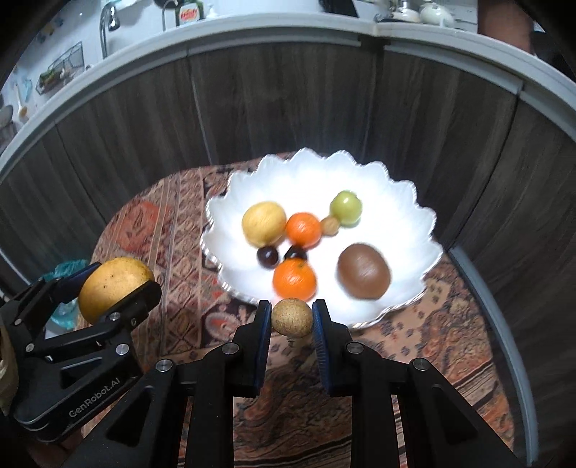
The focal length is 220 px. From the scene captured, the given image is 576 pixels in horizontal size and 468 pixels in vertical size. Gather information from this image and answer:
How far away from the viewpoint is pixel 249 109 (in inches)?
17.27

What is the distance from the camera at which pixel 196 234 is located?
32.0 centimetres

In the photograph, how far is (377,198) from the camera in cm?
31.4

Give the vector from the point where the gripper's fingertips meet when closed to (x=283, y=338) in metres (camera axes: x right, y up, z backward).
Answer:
(-0.009, -0.060, -0.094)

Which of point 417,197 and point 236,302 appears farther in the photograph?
point 417,197

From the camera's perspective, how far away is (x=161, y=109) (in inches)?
14.38

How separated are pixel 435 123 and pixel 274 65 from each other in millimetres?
357

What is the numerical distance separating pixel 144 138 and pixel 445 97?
645mm

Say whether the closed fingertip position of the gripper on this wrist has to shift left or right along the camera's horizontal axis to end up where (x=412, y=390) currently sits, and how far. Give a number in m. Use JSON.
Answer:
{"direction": "right", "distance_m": 0.038}

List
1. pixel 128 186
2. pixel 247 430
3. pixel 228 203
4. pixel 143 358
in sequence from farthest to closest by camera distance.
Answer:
pixel 128 186 > pixel 228 203 > pixel 143 358 > pixel 247 430

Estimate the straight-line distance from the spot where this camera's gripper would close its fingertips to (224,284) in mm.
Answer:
85

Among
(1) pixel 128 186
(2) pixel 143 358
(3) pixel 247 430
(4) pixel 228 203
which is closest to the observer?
(3) pixel 247 430

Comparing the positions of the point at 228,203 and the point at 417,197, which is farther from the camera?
the point at 417,197

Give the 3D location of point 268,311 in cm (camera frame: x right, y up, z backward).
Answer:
(-1.1, -3.1, -10.6)

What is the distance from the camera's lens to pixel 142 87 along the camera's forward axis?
1.000ft

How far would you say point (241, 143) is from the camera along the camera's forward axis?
0.502 metres

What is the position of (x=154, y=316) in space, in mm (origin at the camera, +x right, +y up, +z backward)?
(-173, -87, -232)

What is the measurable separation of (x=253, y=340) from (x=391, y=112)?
1.832 feet

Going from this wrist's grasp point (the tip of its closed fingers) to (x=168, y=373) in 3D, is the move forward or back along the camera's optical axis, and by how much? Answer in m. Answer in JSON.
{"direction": "back", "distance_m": 0.071}

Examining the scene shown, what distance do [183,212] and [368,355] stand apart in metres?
0.370

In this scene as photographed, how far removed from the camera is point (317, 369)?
199 mm

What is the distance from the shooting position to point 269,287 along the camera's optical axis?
0.247 m

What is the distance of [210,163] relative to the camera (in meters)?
0.518

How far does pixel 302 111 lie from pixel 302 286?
1.486 feet

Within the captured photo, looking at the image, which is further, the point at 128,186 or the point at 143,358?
the point at 128,186

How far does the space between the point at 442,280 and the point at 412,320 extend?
0.082 m

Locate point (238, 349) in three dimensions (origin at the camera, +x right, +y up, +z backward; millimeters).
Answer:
(-19, -38, -75)
